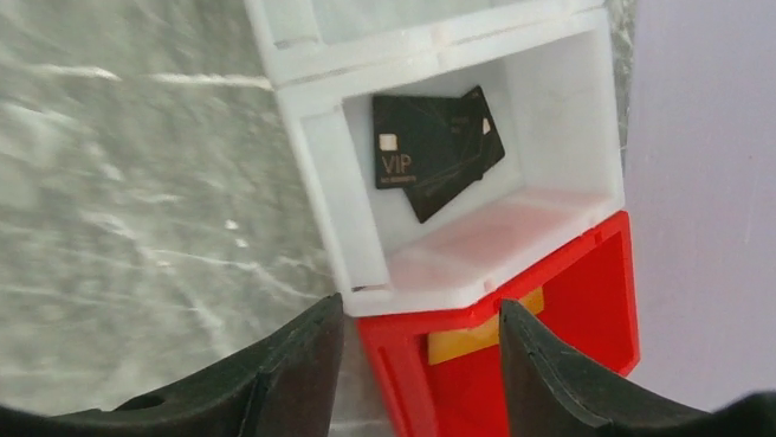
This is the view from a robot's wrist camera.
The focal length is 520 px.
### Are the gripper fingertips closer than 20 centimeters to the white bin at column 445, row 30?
Yes.

